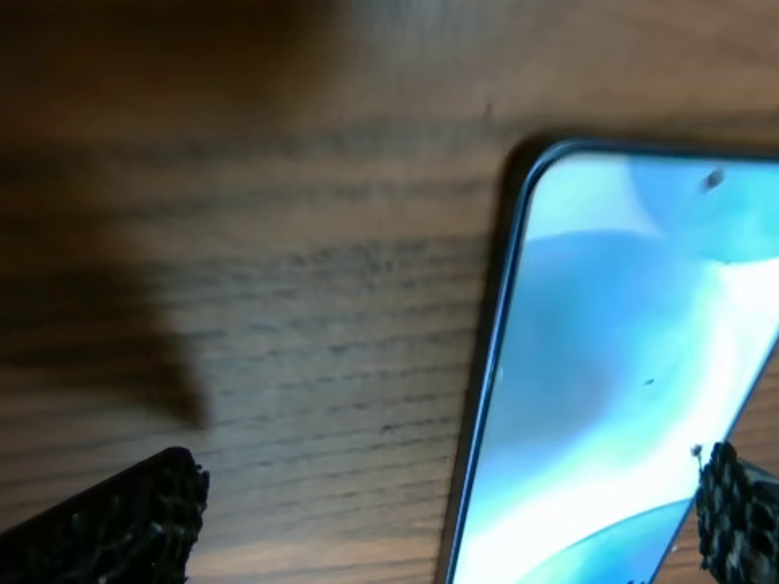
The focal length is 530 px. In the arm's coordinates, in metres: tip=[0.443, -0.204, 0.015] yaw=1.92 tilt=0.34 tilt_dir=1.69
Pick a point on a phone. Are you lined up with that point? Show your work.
Phone: pixel (662, 245)
Spot straight below the gripper: (419, 398)
Offset right in the image ~ 0.047 m
Offset up in the image ~ 0.035 m
Image right, in the arm's axes = (cos(yaw), sin(yaw)) = (cos(1.92), sin(1.92)) = (-0.342, 0.940)
Image up, in the arm's axes = (-sin(yaw), cos(yaw)) = (-0.940, -0.342)
Move = offset right * image right + offset up * image up = 0.047 * (-0.342, 0.940) + 0.035 * (-0.940, -0.342) = (-0.049, 0.032) m
Goal = tip + move = (0.443, -0.204) + (-0.049, 0.032) = (0.394, -0.172) m
Length of the move = sqrt((-0.049)**2 + 0.032**2) = 0.059 m
Lined up (within 0.02 m)? 0.059 >= 0.02, so no
